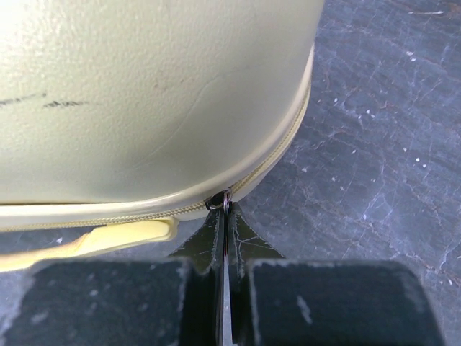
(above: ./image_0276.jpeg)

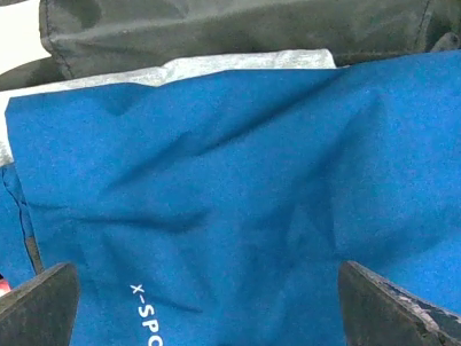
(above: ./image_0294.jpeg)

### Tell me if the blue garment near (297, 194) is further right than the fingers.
Yep

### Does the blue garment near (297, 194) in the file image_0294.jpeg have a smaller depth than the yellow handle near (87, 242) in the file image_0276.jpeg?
Nope

